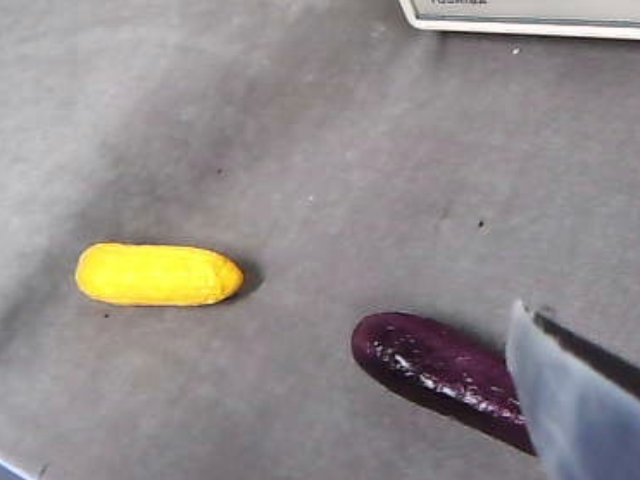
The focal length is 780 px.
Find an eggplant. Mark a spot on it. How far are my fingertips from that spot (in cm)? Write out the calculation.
Where the fingertips would meet: pixel (256, 327), depth ≈ 13.4 cm
Eggplant: pixel (440, 372), depth ≈ 41.0 cm
Ahead = object depth - fingertip depth = 41.0 - 13.4 = 27.6 cm
Right of the fingertips ≈ 9.7 cm
Down from the fingertips ≈ 7.7 cm
Distance = √(ahead² + right² + down²) = √(27.6² + 9.7² + 7.7²) = 30.3 cm
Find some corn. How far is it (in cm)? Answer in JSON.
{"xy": [159, 277], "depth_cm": 52.6}
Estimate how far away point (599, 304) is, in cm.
42.6
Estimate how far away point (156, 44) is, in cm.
74.8
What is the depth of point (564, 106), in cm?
50.7
